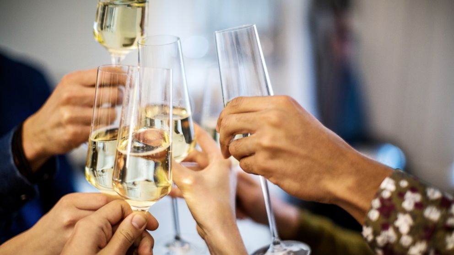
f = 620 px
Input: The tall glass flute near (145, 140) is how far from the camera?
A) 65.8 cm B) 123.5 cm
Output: A
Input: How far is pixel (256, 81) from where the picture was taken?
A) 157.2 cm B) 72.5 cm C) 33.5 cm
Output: B
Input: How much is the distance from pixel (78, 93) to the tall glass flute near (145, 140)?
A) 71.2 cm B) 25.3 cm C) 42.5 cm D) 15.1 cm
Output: B
